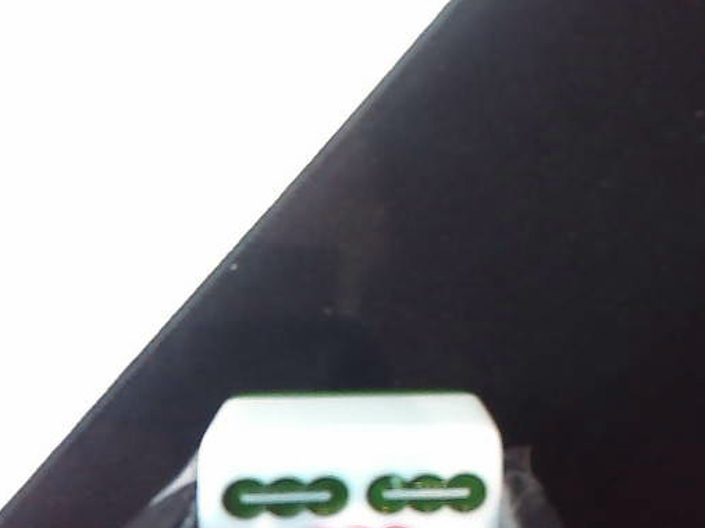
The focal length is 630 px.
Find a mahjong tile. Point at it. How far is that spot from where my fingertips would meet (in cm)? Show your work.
Where the fingertips would meet: pixel (356, 486), depth: about 9.5 cm
Mahjong tile: pixel (346, 484), depth: about 9.3 cm
Ahead = object depth - fingertip depth = 9.3 - 9.5 = -0.2 cm
Right of the fingertips: about -0.1 cm
Down from the fingertips: about -0.1 cm
Total distance = sqrt(ahead^2 + right^2 + down^2) = sqrt((-0.2)^2 + (-0.1)^2 + (-0.1)^2) = 0.2 cm
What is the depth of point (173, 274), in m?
0.129
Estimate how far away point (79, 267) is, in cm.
13.4
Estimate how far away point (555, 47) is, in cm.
11.0
